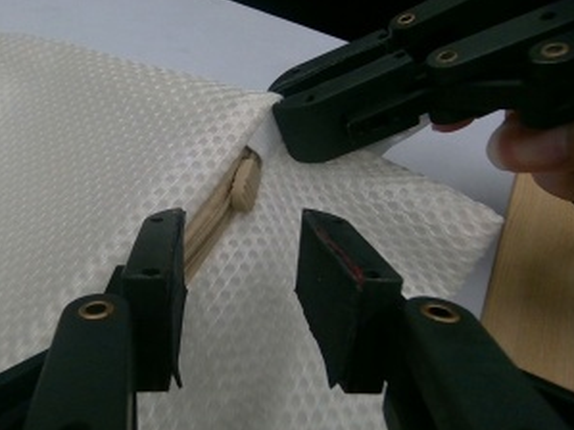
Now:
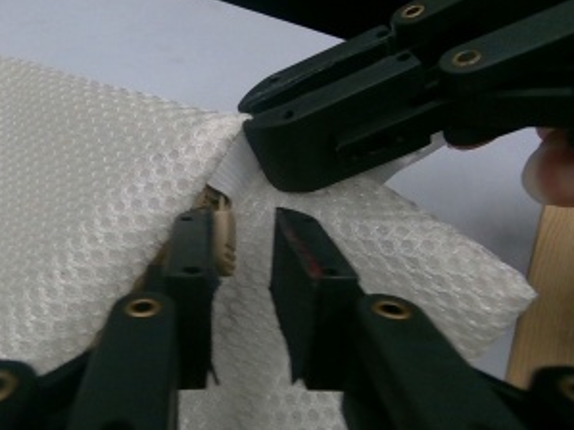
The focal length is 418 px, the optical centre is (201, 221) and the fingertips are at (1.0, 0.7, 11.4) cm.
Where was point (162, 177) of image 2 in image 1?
[203, 146]
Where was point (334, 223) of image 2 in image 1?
[349, 192]
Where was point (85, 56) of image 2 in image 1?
[103, 42]
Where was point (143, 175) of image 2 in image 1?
[187, 145]
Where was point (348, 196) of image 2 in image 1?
[354, 166]
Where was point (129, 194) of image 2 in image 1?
[176, 160]
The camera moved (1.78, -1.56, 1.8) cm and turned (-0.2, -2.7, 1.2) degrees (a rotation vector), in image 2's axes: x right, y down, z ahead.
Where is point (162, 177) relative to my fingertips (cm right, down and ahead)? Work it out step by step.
In image 1: (203, 146)
Lens distortion: small
With the camera's turn undone = (203, 146) rotated by (0.2, 2.7, -1.2) degrees = (221, 144)
Parallax in x = 221 - 162 = 59 px
Pixels from centre = 221 - 201 = 20 px
Depth = (focal length * move right - pixels from centre * move ahead) / parallax = (418 * 1.78 - 20 * 1.8) / 59 = (744.04 - 36) / 59 = 708.04 / 59 = 12.0 cm
Right of the camera = (x - centre x) * depth / focal length = (162 - 201) * 12.0 / 418 = -1.1 cm
Down from the camera = (y - centre y) * depth / focal length = (177 - 221) * 12.0 / 418 = -1.3 cm
Offset = (right, down, depth) - fingertips = (-1.1, -1.3, 12.0) - (1.0, 0.7, 11.4) = (-2.1, -2.0, 0.6) cm
Between the fingers? maybe
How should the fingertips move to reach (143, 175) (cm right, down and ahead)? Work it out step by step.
In image 1: (187, 145)
Lens distortion: small
With the camera's turn undone = (187, 145) rotated by (0.2, 2.7, -1.2) degrees = (205, 144)
Parallax in x = 205 - 143 = 62 px
Pixels from centre = 205 - 201 = 4 px
Depth = (focal length * move right - pixels from centre * move ahead) / parallax = (418 * 1.78 - 4 * 1.8) / 62 = (744.04 - 7.2) / 62 = 736.84 / 62 = 11.9 cm
Right of the camera = (x - centre x) * depth / focal length = (143 - 201) * 11.9 / 418 = -1.7 cm
Down from the camera = (y - centre y) * depth / focal length = (175 - 221) * 11.9 / 418 = -1.3 cm
Offset = (right, down, depth) - fingertips = (-1.7, -1.3, 11.9) - (1.0, 0.7, 11.4) = (-2.7, -2.0, 0.5) cm
Between the fingers? maybe
